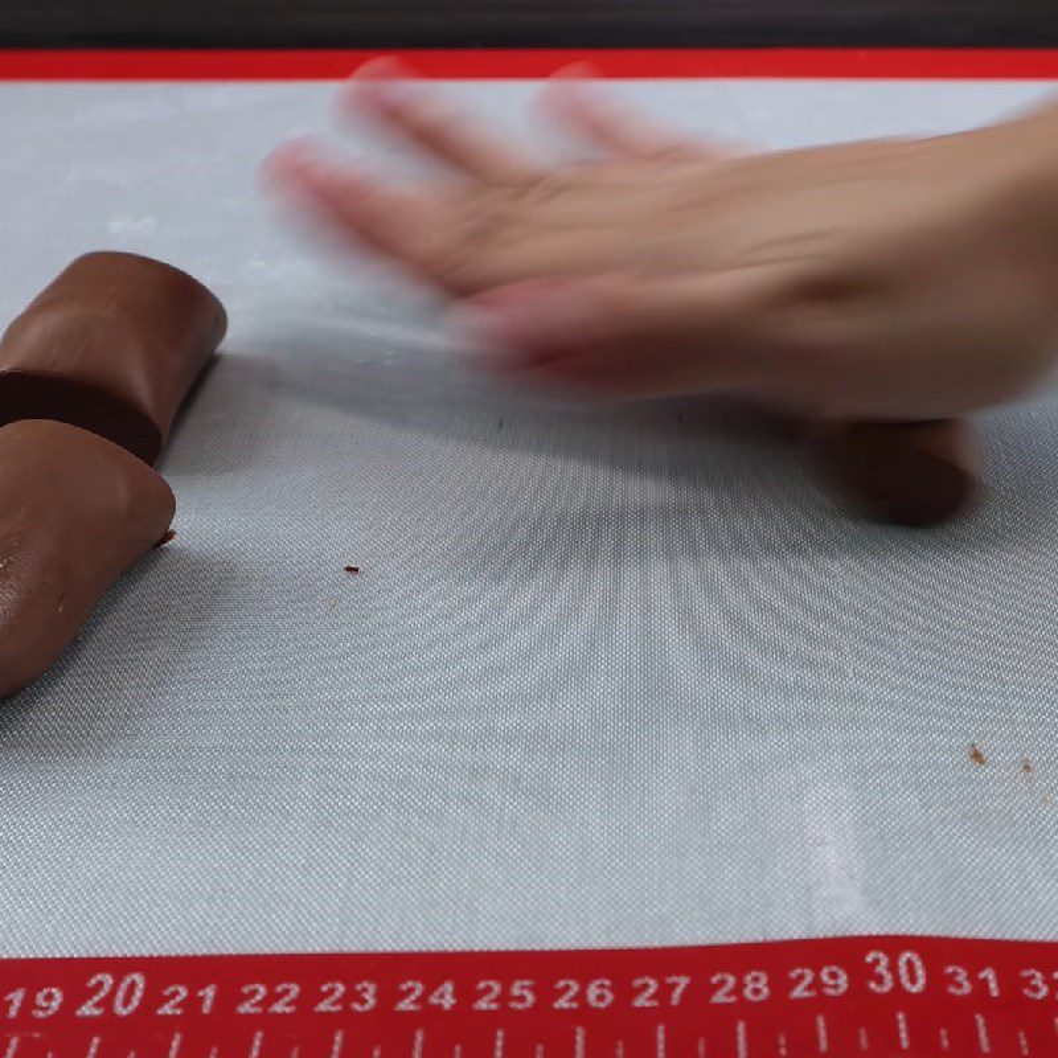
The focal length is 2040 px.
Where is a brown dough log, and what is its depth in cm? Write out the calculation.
Pixel: (901, 467)
Endpoints: (815, 452), (976, 480)
Size in the image = sqrt((976 - 815)^2 + (480 - 452)^2) = 163 px
Real size ≈ 3.3 cm
Distance from the camera = focal length * real size / size in the image = 2040 * 3.3 / 163 = 41.3 cm
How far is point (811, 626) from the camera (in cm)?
39.5
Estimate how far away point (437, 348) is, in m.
0.480
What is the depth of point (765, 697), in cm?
38.1
